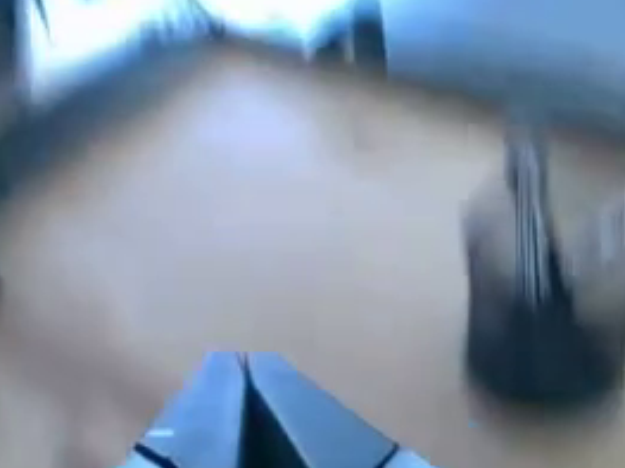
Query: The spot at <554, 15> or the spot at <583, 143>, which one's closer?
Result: The spot at <583, 143>.
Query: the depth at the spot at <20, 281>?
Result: 510 millimeters.
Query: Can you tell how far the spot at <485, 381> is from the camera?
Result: 424 millimeters.
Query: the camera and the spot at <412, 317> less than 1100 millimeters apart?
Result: Yes.
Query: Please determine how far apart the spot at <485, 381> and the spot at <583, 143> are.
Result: 224 millimeters.
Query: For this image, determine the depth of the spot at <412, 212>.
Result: 535 millimeters.
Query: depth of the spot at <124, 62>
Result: 675 millimeters.
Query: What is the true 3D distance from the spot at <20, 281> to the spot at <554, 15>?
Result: 2183 millimeters.
